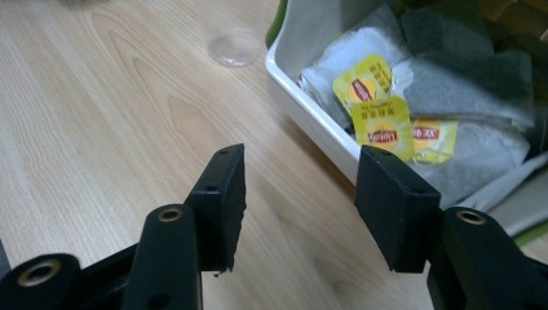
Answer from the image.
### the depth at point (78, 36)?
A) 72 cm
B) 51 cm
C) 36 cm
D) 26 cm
D

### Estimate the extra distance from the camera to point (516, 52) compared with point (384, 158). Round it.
4 cm

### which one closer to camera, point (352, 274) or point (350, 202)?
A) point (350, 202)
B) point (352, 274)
B

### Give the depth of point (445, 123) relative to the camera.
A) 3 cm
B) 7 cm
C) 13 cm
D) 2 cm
C

